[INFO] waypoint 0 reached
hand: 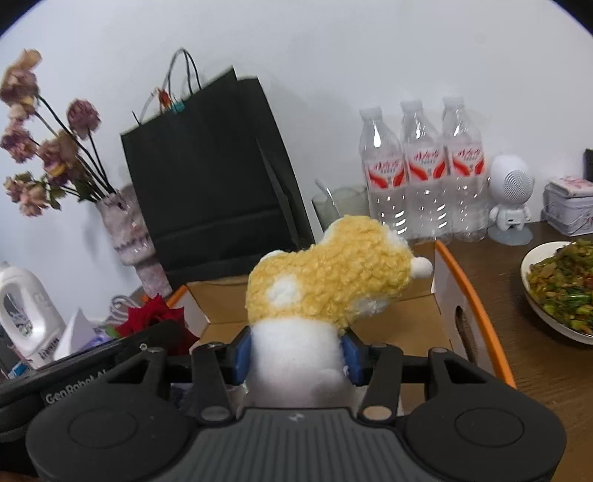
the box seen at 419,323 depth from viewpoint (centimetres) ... 27.1
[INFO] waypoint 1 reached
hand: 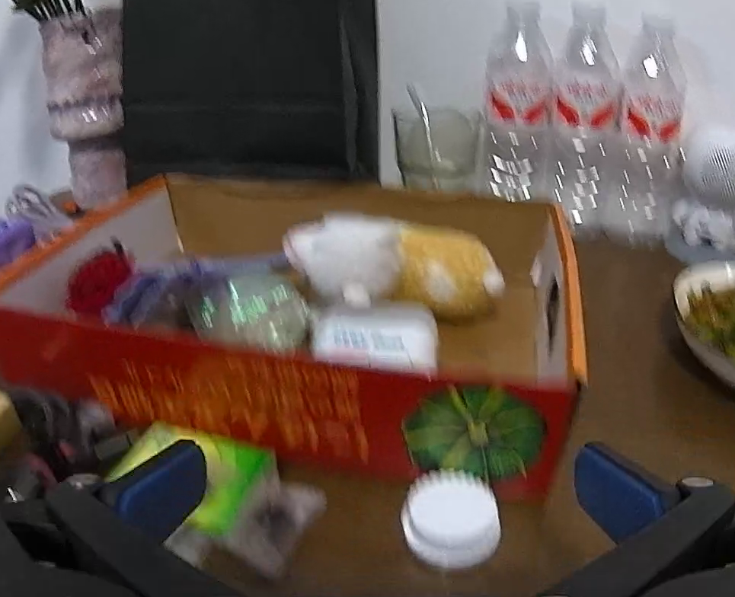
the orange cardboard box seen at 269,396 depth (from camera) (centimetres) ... 24.5
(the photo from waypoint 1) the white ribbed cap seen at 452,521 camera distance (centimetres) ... 21.3
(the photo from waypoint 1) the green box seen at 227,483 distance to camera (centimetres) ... 22.8
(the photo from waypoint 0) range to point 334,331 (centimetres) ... 12.3
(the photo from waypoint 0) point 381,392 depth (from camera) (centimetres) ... 6.5
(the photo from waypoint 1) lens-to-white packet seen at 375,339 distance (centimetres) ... 28.3
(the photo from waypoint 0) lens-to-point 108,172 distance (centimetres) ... 52.7
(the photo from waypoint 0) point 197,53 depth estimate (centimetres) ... 35.9
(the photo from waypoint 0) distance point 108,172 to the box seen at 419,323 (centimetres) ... 70.6
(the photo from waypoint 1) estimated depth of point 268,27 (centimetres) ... 46.6
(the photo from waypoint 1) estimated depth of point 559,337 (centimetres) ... 27.0
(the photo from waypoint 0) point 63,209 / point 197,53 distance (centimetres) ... 68.8
